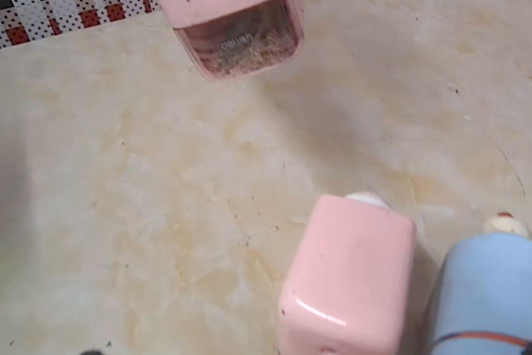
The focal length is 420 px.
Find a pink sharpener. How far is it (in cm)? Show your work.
Position in the image: (344, 290)
Edges: (284, 281), (405, 313)
Size in pixels = √((405 - 284)² + (313 - 281)²) = 125 px
Actual size ≈ 5.2 cm
Distance from the camera = focal length × actual size / size in pixels = 420 × 5.2 / 125 = 17.5 cm
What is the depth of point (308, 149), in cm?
35.3
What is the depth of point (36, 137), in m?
0.36
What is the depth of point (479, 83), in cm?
42.2
